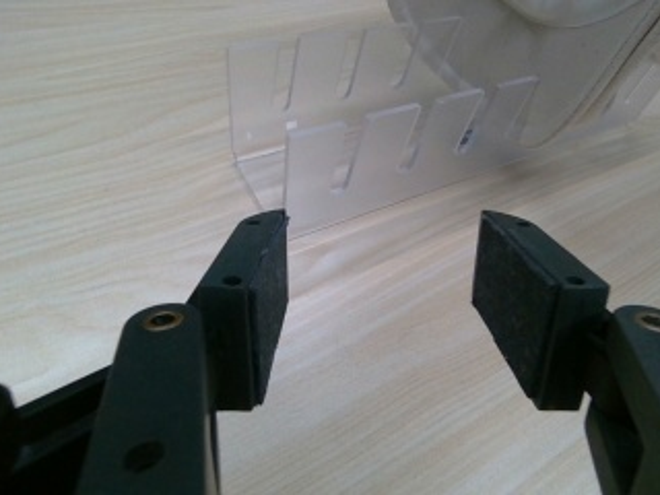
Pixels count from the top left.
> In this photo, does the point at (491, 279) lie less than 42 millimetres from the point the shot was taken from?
No
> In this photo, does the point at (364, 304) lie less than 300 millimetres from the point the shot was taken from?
Yes
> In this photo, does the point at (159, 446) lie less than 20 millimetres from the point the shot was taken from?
No
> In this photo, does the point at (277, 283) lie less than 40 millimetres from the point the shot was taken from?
No
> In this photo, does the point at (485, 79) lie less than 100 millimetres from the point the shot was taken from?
No
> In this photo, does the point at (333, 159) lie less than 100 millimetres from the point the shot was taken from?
No
